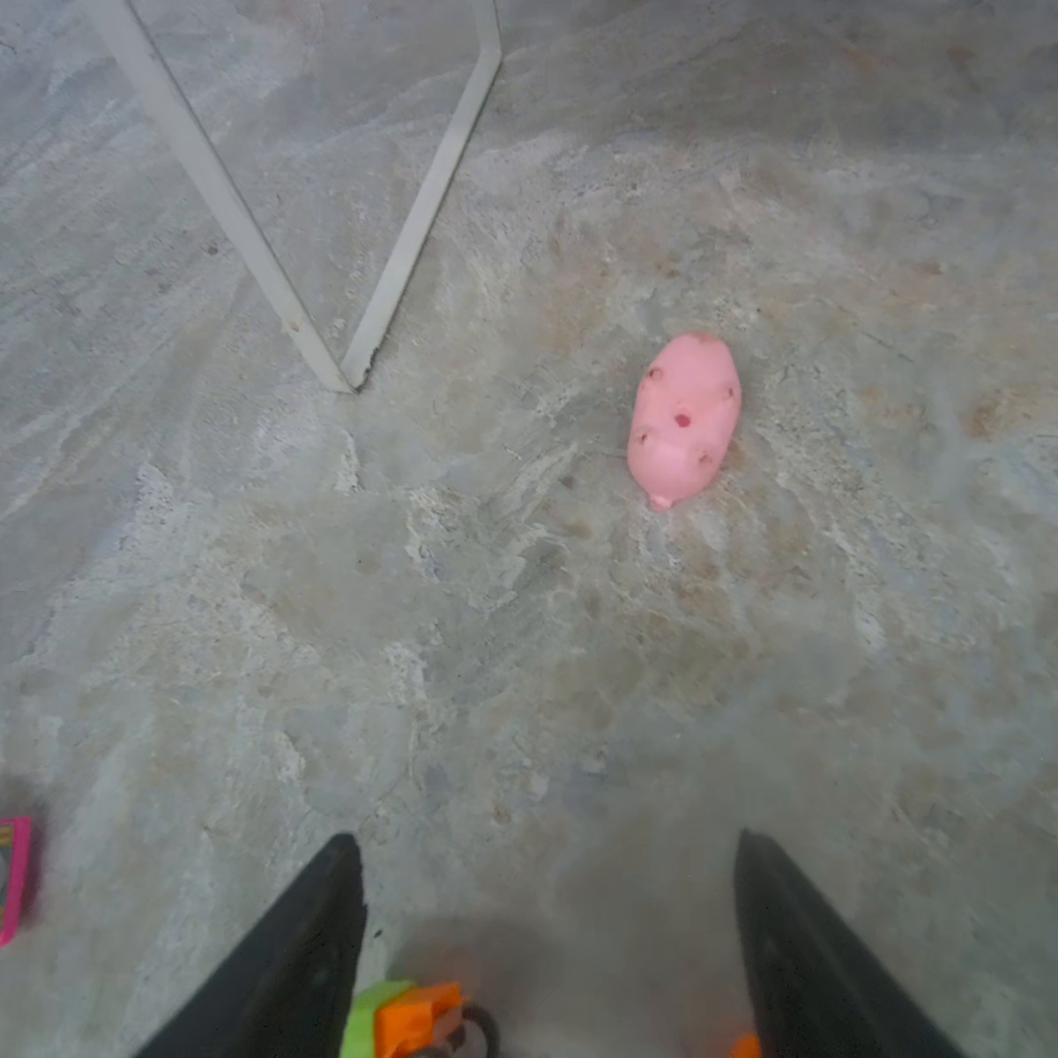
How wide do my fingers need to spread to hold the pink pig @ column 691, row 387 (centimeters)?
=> 2.9 cm
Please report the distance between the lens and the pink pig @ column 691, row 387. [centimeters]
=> 17.4 cm
